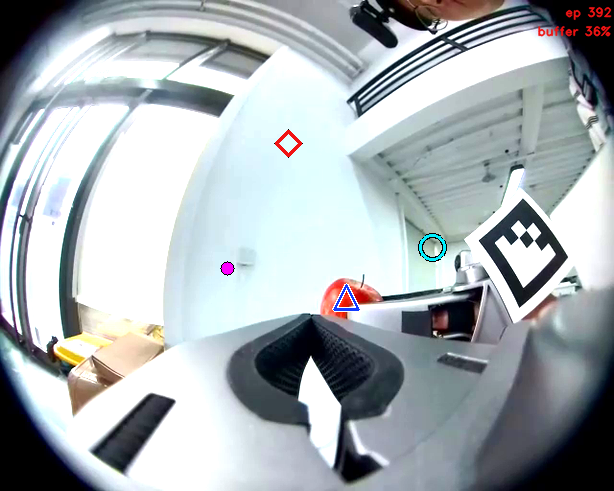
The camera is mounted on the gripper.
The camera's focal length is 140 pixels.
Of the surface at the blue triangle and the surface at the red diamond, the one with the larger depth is the surface at the red diamond.
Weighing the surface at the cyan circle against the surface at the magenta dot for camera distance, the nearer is the surface at the magenta dot.
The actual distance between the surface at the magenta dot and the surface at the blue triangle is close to 65.2 cm.
